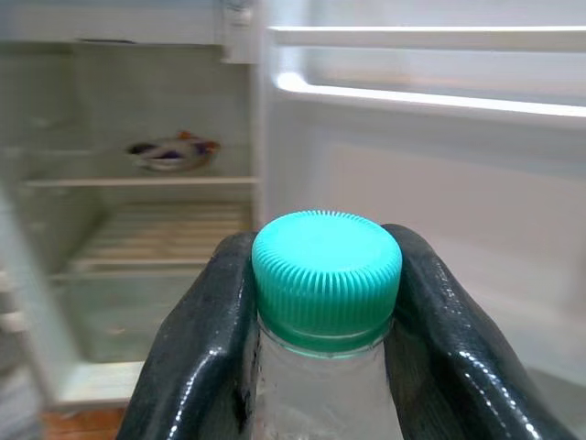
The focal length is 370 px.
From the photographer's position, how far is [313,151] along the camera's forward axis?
0.394 metres

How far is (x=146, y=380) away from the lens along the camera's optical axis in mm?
57

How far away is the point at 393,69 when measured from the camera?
0.987 feet

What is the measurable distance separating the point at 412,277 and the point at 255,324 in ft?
0.101

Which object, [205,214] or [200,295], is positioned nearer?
[200,295]

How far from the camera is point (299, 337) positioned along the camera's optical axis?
69 mm

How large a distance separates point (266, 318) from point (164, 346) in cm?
2.0

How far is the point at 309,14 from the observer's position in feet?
1.143

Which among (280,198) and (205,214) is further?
(205,214)

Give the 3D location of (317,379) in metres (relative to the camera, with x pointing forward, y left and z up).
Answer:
(0.075, -0.005, -0.033)

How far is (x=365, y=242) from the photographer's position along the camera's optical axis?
7.5 cm

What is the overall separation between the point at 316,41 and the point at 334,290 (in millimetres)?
300

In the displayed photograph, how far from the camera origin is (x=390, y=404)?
0.081 metres

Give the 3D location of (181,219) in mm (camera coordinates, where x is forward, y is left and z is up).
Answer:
(832, 248, -9)

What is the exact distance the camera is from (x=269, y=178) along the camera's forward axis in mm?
380

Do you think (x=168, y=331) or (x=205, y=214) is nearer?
(x=168, y=331)

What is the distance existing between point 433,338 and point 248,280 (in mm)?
34
